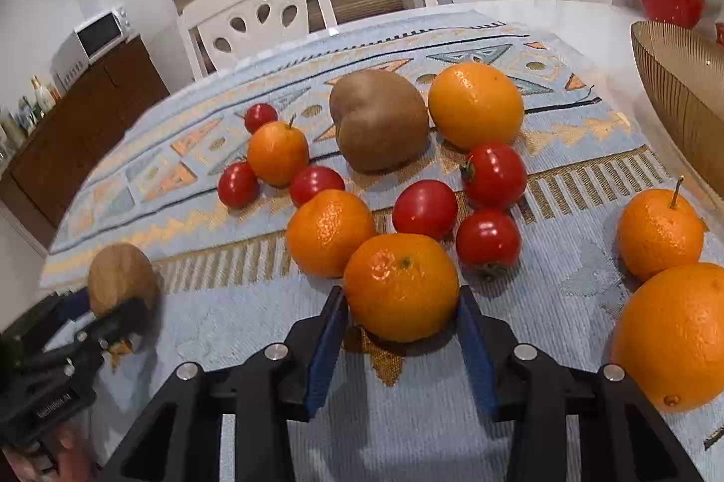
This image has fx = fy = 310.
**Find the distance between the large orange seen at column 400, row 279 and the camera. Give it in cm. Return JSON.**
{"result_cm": 10}

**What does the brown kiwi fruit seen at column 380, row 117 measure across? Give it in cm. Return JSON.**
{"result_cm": 5}

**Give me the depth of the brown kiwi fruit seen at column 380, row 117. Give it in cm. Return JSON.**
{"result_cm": 15}

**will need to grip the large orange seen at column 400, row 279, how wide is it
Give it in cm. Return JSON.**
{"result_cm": 4}

